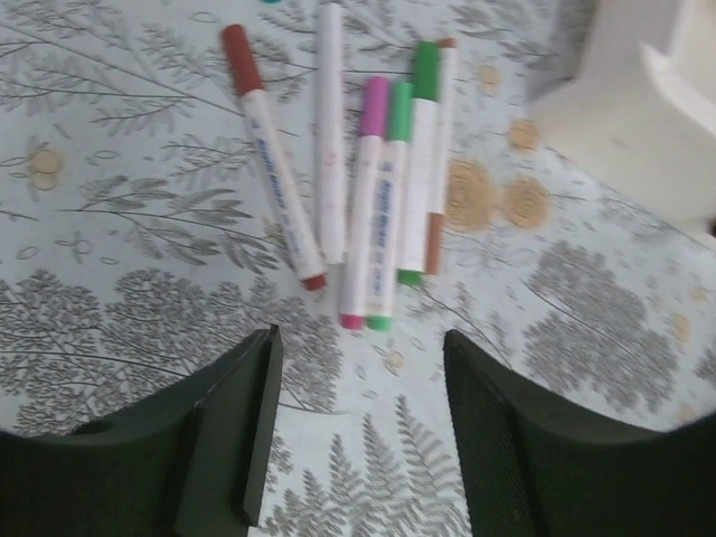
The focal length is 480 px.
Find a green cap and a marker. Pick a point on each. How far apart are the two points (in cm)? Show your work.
Green cap: at (402, 90), depth ~ 23.6 cm
Marker: at (352, 304), depth ~ 22.3 cm
Offset in the image plane ~ 10.7 cm
Depth offset = 23.6 - 22.3 = 1.3 cm
Straight-line distance = sqrt(offset in the image plane**2 + depth offset**2) = sqrt(10.7**2 + 1.3**2) = 10.8 cm
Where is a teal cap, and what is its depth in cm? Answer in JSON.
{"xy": [379, 323], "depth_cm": 23.1}
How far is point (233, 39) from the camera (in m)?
0.214
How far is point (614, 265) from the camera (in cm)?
29.2
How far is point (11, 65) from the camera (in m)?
0.189
